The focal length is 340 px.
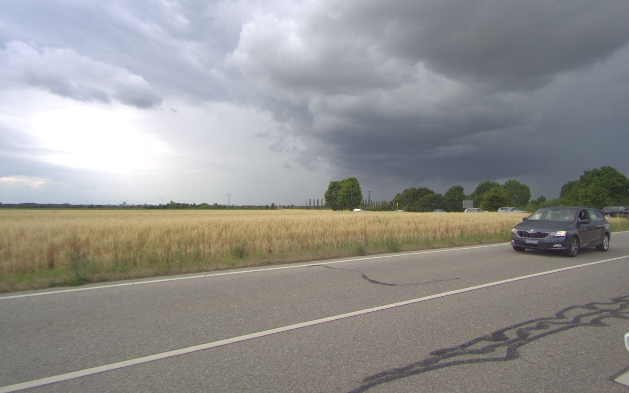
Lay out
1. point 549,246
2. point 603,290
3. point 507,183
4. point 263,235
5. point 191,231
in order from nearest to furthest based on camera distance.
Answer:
point 603,290, point 191,231, point 263,235, point 549,246, point 507,183

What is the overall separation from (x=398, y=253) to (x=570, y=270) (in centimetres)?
402

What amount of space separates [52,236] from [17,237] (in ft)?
2.14

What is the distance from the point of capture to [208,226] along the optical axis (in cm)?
1005

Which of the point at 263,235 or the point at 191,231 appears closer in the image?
the point at 191,231

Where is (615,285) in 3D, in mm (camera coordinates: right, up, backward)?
(5411, -1537, -6052)

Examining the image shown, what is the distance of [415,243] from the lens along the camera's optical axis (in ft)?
37.7

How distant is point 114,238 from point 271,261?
387cm

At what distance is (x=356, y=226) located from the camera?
12299 mm

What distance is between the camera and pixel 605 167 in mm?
68748

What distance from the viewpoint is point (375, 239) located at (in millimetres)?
11420

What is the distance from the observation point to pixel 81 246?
7556mm

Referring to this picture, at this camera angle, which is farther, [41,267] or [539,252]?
[539,252]

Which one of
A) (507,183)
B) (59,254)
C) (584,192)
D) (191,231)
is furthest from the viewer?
(507,183)

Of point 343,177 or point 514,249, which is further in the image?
point 343,177

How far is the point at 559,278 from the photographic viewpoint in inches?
261

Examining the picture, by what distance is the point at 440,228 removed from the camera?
1485 centimetres

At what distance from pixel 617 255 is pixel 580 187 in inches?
2919

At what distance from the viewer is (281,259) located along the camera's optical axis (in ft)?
28.2

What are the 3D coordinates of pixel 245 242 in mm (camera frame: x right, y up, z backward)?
(-1921, -1225, -9340)

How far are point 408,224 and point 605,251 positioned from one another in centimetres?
618

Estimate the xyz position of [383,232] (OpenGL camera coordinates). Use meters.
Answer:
(2.45, -1.22, -12.01)

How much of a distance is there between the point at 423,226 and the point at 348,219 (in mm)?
3421
